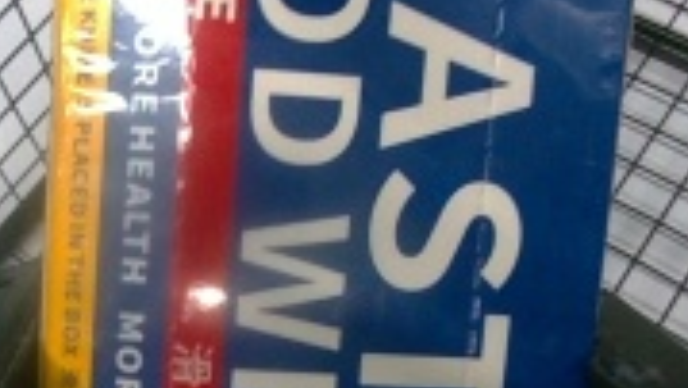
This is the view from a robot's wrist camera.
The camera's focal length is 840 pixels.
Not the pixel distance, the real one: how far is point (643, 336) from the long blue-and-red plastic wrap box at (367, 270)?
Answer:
Around 2.9 cm.
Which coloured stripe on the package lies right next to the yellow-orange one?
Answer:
A blue stripe with pale lettering lies right next to the yellow-orange one.
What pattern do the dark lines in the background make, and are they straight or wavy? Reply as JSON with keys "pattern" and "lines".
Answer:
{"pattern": "grid", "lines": "straight"}
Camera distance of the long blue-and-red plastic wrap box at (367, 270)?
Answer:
The camera is 7.1 cm from the long blue-and-red plastic wrap box at (367, 270).
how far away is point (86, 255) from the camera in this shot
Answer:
I'd estimate 6.8 cm.
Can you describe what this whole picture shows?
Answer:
A shiny package with blue, red and yellow-orange bands fills most of the view, with its printed words turned sideways. Behind it is a pale surface crossed by a grid of dark lines, and dark shapes show at the lower corners.
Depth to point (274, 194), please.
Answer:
7.0 cm.
